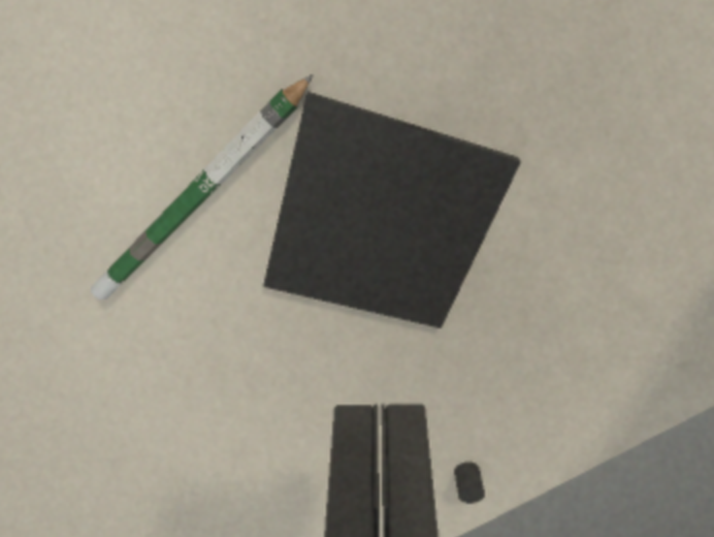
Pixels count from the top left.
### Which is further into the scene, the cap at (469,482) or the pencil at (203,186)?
Seen from the camera, of the cap at (469,482) and the pencil at (203,186) the further one is the cap.

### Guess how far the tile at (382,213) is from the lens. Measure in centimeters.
In this image, the depth of the tile at (382,213) is roughly 21.7 centimeters.

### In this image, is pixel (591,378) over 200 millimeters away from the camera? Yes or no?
Yes.

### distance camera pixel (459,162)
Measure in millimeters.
From where the picture was taken, pixel (459,162) is about 206 millimeters away.

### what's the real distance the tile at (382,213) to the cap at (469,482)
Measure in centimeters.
As the crow flies, the tile at (382,213) to the cap at (469,482) is 16.8 centimeters.

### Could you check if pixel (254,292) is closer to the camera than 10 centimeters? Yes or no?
No.

